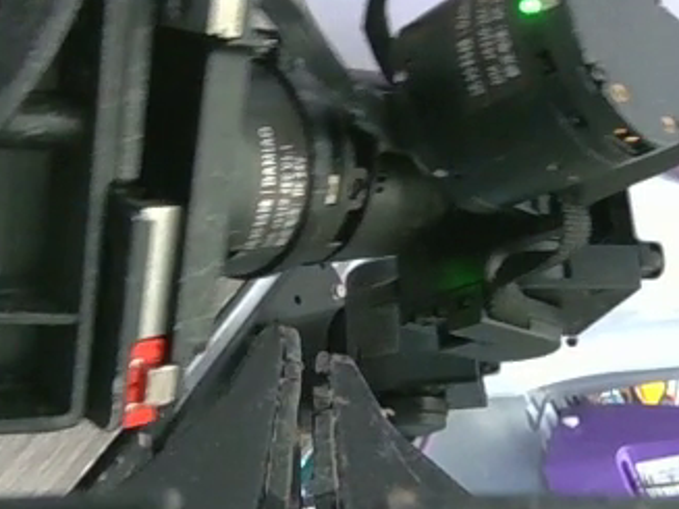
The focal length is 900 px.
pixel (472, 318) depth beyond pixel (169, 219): 9.8 cm
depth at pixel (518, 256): 27.3 cm
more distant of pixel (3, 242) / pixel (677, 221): pixel (677, 221)
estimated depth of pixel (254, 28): 17.6 cm
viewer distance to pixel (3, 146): 17.1 cm
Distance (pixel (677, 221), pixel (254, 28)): 18.4 cm
